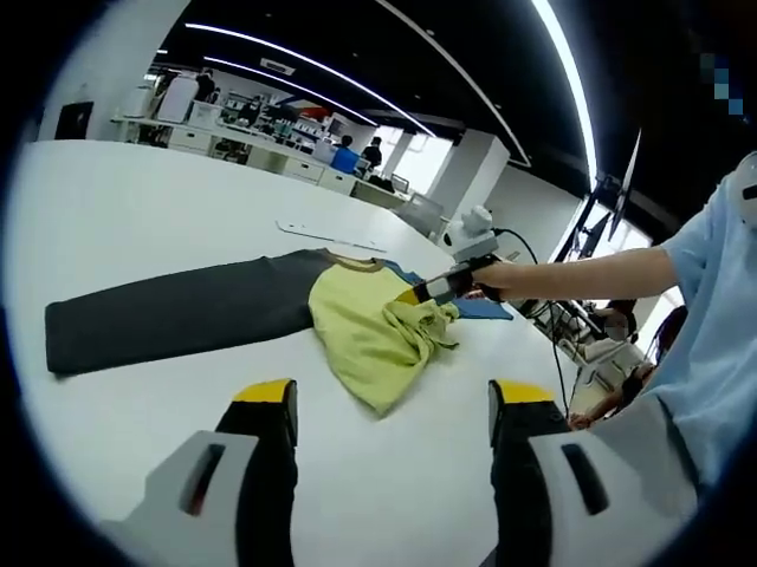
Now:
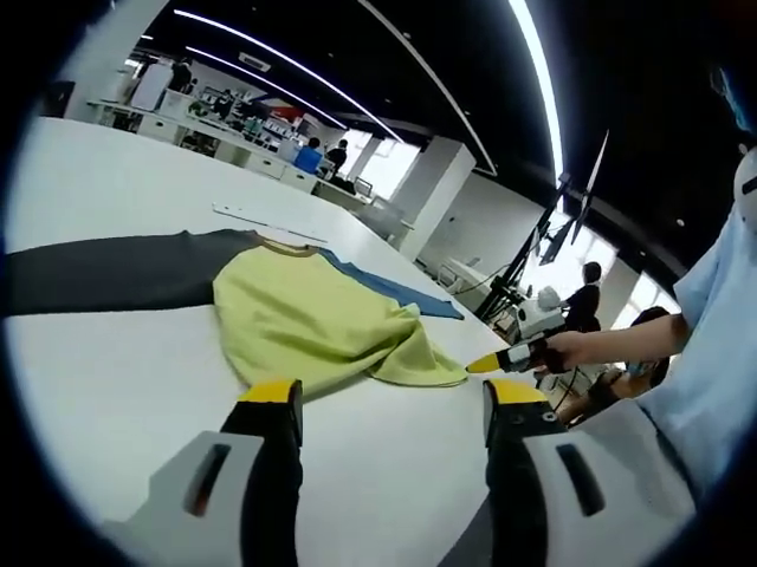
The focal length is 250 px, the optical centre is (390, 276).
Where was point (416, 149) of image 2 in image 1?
[449, 142]
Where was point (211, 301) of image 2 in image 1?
[311, 325]
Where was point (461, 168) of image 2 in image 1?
[496, 161]
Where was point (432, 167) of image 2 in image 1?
[467, 160]
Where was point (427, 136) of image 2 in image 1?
[459, 129]
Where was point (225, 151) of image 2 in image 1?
[258, 156]
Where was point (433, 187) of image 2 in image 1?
[469, 181]
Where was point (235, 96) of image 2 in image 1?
[262, 100]
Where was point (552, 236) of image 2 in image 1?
[590, 230]
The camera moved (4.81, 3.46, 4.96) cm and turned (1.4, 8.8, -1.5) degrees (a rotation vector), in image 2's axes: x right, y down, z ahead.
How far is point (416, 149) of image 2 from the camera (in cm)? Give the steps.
Match in image 1: (449, 142)
Lens distortion: too large to triangulate
Depth ≈ 528.8 cm
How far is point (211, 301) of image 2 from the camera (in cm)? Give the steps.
Match in image 1: (311, 325)
Lens distortion: too large to triangulate
Depth ≈ 20.6 cm
